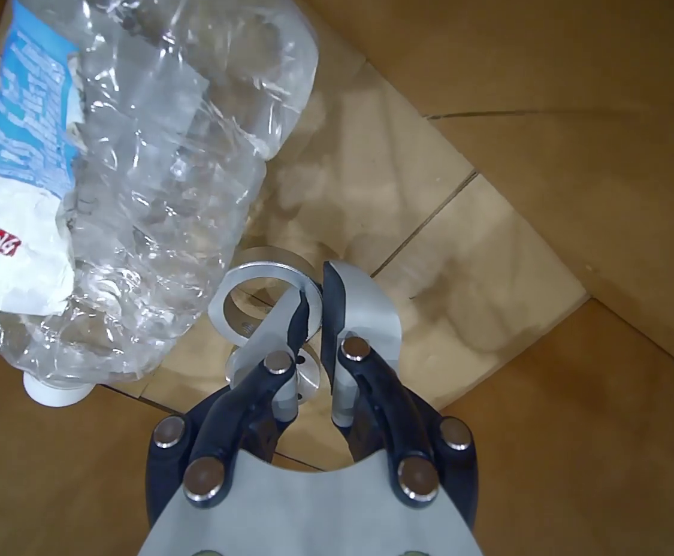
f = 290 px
Where along the depth axis is point <257, 363>, counting from the camera? Measure in centimeters. A rough figure will do.

9

Point <496, 284> to point <611, 437>, how far? Measure in centimeters. A rough figure will do.

8

how far between point <203, 454> and point <494, 202>
Measure in centimeters. A rough figure will do.

15

